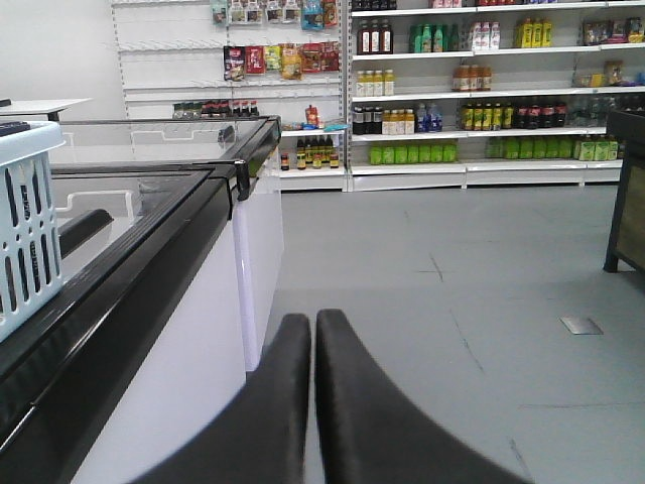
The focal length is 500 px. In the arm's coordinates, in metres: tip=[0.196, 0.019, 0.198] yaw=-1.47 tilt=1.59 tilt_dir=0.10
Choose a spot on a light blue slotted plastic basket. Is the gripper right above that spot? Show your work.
Light blue slotted plastic basket: pixel (22, 227)
Where the gripper would land: below the image
Error right in the image ≈ -0.221 m
Error up in the image ≈ 0.265 m
Image right, in the arm's axes = (cos(yaw), sin(yaw)) = (cos(-1.47), sin(-1.47)) = (0.101, -0.995)
Image up, in the arm's axes = (-sin(yaw), cos(yaw)) = (0.995, 0.101)
Move = error right × image right + error up × image up = -0.221 × (0.101, -0.995) + 0.265 × (0.995, 0.101) = (0.241, 0.247) m
New position = tip + move = (0.196, 0.019) + (0.241, 0.247) = (0.437, 0.266) m
Distance to move = √(0.241² + 0.247²) = 0.345 m
Lined up (within 0.02 m)? 0.345 ≥ 0.02, so no
